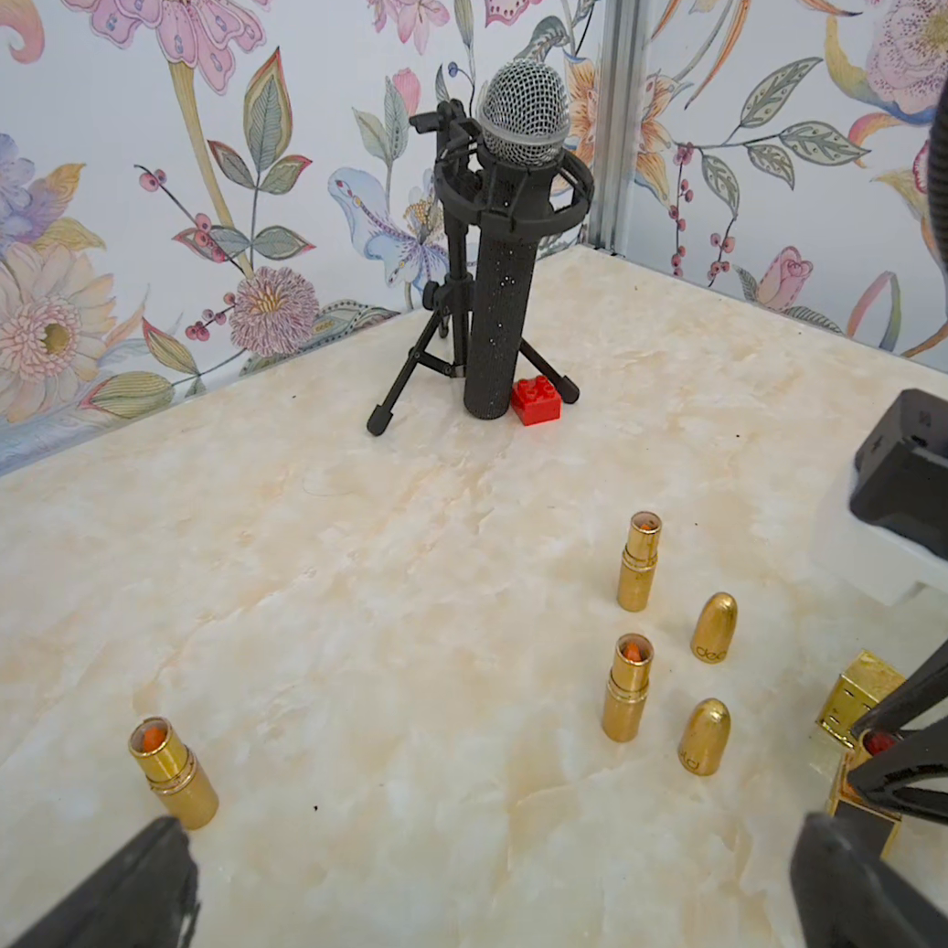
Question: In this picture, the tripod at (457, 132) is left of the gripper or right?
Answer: Left.

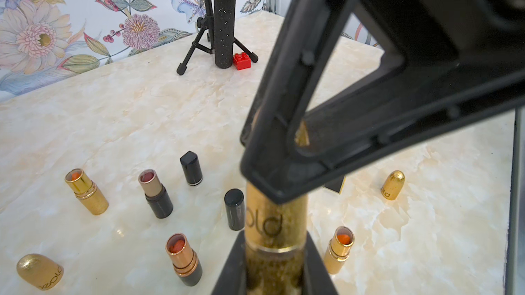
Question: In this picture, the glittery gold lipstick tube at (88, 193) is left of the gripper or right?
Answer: Left.

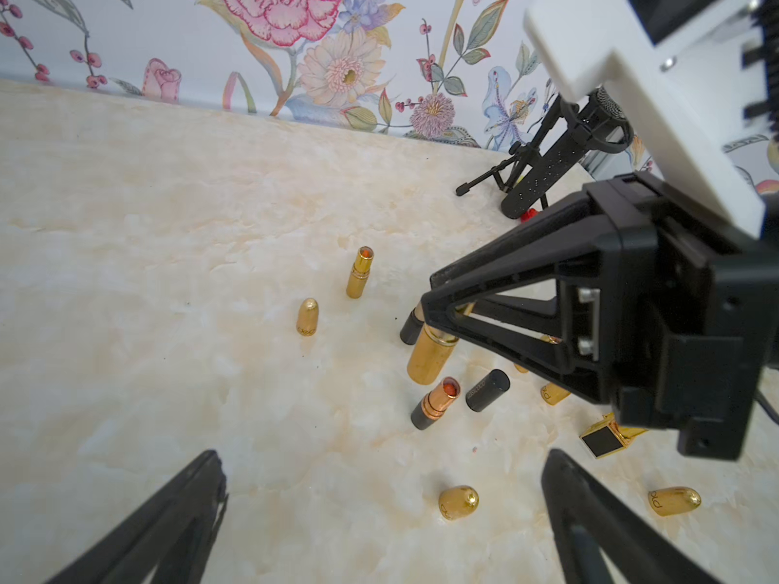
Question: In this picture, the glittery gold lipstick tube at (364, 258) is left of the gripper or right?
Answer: Left.

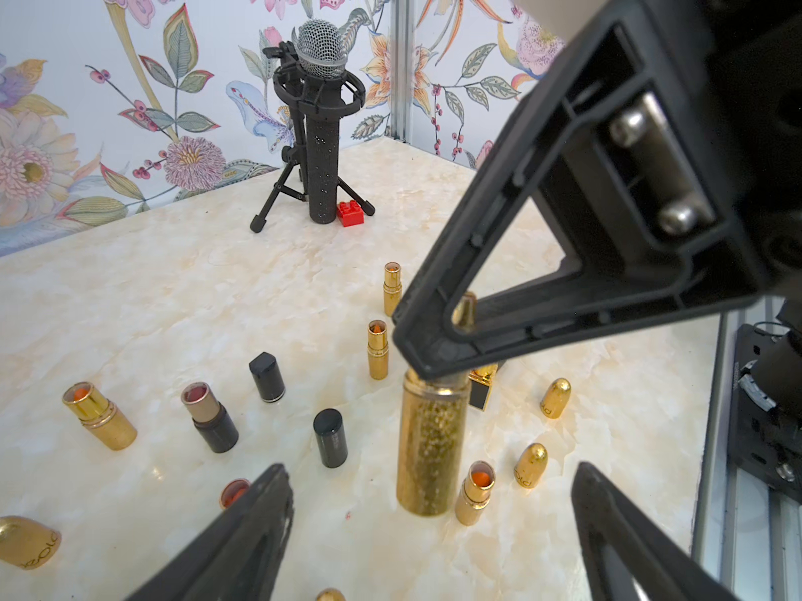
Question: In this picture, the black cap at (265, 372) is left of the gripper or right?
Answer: Left.

